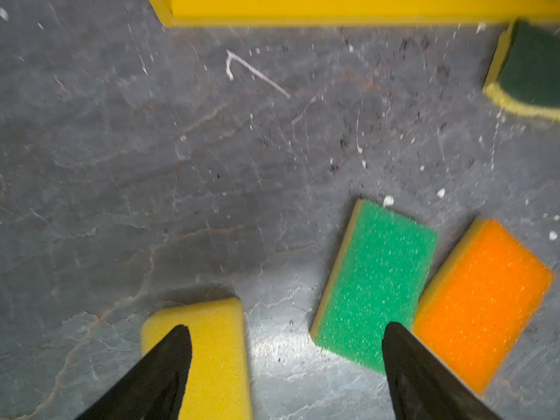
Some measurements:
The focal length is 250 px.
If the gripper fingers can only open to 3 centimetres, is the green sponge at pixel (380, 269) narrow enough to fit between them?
Nope.
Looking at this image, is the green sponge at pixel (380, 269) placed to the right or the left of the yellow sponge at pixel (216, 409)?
Right.
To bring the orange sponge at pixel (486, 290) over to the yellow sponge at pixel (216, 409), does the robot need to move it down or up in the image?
Down.
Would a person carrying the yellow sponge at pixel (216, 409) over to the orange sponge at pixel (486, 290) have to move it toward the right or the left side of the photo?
Right.
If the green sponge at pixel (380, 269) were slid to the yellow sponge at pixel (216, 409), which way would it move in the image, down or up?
Down.
